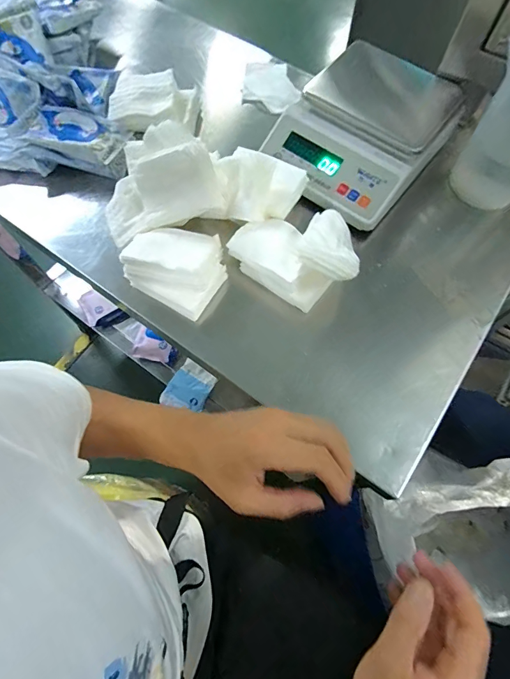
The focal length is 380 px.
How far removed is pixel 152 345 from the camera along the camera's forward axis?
1.000 meters

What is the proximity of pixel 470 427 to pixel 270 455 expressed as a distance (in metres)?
0.817

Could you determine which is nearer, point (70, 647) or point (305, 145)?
point (70, 647)

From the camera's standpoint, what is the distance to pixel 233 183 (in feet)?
1.482

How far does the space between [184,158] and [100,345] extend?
3.630ft

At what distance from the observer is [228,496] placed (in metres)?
0.329

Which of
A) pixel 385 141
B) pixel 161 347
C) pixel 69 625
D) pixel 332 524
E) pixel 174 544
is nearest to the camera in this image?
pixel 69 625

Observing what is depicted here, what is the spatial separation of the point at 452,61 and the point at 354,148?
17.8cm

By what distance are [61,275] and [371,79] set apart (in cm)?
97.3

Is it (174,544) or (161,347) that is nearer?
(174,544)

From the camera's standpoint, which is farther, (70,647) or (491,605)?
(491,605)

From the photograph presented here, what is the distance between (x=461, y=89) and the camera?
0.522 meters

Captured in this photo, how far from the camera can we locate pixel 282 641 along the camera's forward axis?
1.704ft

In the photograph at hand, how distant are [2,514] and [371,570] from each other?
51.1 cm

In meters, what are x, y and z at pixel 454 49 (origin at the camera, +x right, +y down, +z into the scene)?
(0.257, -0.374, 0.486)

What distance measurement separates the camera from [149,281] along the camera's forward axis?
44.5cm

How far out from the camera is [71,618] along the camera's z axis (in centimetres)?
20.1

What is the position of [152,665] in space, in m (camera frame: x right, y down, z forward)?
(-0.079, 0.251, 0.290)

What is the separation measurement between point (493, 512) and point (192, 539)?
0.731m

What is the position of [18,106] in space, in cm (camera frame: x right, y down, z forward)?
(-33.6, -33.1, 53.8)

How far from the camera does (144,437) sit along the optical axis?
0.351 m

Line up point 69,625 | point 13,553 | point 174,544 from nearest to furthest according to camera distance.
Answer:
point 13,553 < point 69,625 < point 174,544

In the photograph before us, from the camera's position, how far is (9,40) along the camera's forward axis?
0.516 m
